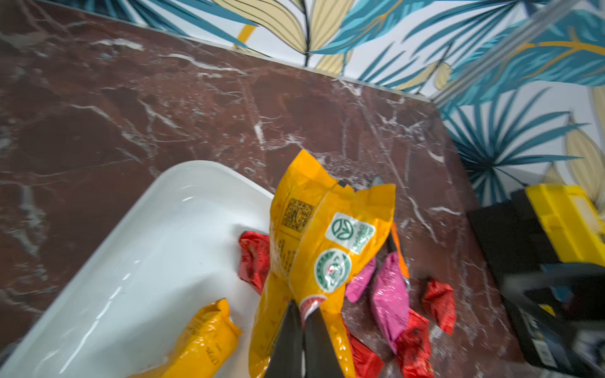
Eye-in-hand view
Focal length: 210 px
Of pixel (52, 31) and pixel (82, 191), the camera is farther from pixel (52, 31).
Depth-wise, pixel (218, 129) exceeds pixel (123, 333) by 117 mm.
Pixel (120, 160) appears at a camera distance of 250 mm.
The camera is separated from pixel (86, 104) by 254 mm.
The z-distance from the camera to pixel (112, 104) is 267 mm.
Going straight from pixel (112, 104) to pixel (82, 191) covers 111 mm.
